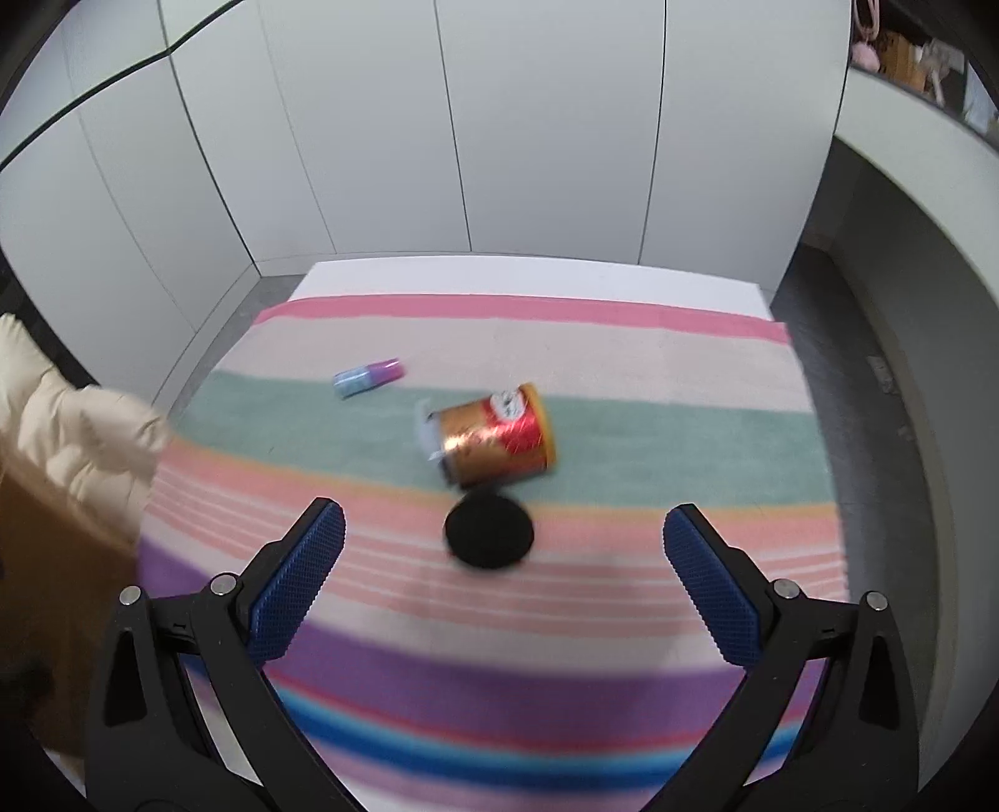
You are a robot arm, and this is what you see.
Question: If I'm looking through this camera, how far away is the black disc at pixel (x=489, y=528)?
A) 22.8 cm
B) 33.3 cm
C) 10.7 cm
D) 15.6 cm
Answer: A

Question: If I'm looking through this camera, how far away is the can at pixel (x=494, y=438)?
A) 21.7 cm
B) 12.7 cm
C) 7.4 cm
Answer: A

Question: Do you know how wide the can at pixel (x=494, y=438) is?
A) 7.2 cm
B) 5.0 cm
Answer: A

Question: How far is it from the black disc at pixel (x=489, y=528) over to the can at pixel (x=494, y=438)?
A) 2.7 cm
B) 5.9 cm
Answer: B

